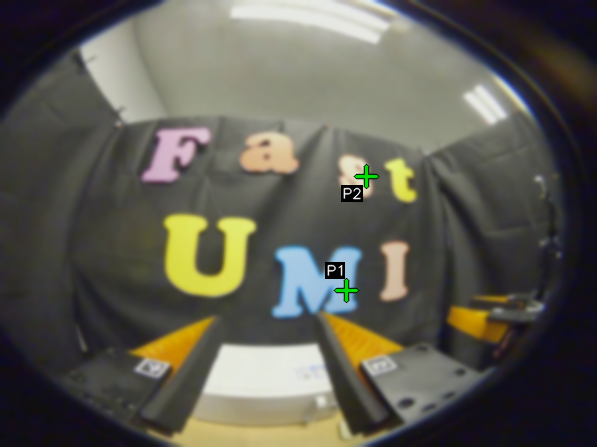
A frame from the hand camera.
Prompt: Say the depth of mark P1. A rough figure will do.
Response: 76 cm

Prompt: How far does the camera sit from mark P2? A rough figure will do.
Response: 97 cm

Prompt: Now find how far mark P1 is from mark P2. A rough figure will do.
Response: 64 cm

